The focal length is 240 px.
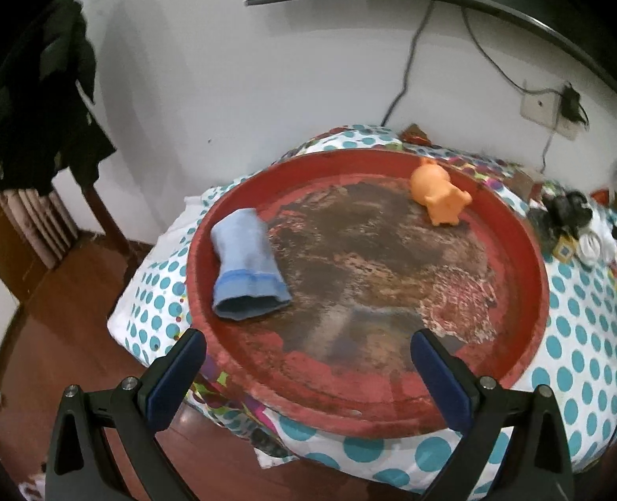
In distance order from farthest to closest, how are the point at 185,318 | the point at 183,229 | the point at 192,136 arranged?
the point at 192,136
the point at 183,229
the point at 185,318

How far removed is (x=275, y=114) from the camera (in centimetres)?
48.2

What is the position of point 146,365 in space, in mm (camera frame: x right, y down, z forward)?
(-279, 195, 316)

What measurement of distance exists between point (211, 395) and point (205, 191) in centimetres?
59.8

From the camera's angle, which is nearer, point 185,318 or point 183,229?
point 185,318

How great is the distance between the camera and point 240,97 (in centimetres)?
46.8

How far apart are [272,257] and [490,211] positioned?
0.24 m

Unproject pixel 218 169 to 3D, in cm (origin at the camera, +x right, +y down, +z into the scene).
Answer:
(-25.8, -23.4, 63.9)

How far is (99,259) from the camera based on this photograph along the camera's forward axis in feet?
4.03

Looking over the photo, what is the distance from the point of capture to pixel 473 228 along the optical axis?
0.23 metres

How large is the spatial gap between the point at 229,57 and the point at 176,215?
0.65 m

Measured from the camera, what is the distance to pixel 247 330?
6.77 inches

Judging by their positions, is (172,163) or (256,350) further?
(172,163)

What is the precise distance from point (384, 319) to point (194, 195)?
2.502ft

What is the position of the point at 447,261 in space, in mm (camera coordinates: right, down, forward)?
(129, 10, 201)

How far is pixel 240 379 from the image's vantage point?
0.361ft

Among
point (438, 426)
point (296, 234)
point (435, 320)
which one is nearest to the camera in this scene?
point (438, 426)

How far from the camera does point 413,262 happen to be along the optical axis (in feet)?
0.67

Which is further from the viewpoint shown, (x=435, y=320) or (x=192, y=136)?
(x=192, y=136)

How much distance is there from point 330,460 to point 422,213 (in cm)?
25.5

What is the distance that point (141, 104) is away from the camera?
52.5 centimetres

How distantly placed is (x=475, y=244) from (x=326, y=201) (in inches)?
6.97

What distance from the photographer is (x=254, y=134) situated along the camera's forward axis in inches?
21.03
